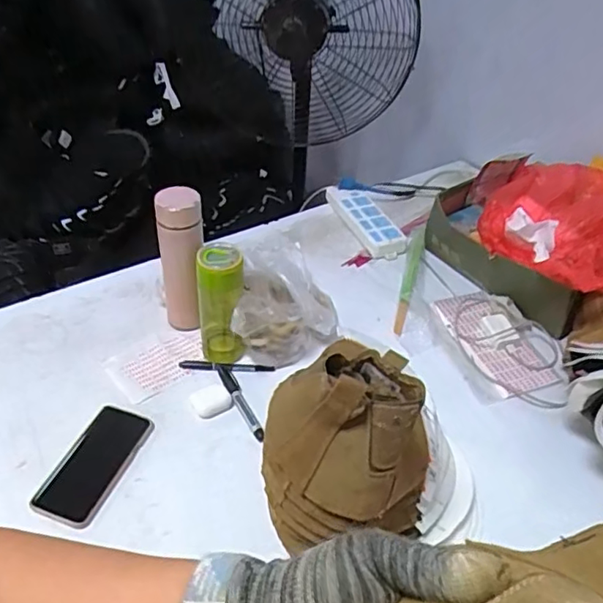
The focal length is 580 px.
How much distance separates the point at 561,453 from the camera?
81.6 cm

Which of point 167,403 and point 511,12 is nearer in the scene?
point 167,403

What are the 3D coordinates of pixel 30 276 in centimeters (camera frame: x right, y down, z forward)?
(-74.2, -6.7, 157.7)

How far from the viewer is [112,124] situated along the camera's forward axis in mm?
1878

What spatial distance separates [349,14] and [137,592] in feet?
4.311

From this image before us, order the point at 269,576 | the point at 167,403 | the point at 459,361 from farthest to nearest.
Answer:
the point at 459,361 > the point at 167,403 > the point at 269,576

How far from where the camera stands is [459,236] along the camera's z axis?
1.085 m

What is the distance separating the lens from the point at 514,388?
90.2cm

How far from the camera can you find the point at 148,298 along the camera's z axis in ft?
3.258

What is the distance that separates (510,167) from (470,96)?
449mm

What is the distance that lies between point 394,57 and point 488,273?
69.8 cm

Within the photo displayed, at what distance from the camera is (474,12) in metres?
1.346

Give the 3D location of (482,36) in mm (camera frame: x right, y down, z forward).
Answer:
(438, -639, 1393)

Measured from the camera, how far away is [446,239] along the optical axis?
1102 mm

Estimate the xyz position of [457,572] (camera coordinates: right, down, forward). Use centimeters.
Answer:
(6.4, 11.2, 23.8)

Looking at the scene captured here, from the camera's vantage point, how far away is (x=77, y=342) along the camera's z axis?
0.911 metres

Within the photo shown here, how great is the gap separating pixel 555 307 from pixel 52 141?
1.506 m

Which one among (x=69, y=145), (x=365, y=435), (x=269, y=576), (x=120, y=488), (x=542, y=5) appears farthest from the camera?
(x=69, y=145)

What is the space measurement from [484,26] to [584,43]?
0.829 ft

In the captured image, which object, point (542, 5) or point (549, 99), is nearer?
point (542, 5)

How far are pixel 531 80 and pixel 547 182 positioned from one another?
498 mm

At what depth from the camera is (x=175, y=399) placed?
2.743 feet

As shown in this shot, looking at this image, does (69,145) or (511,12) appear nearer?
(511,12)
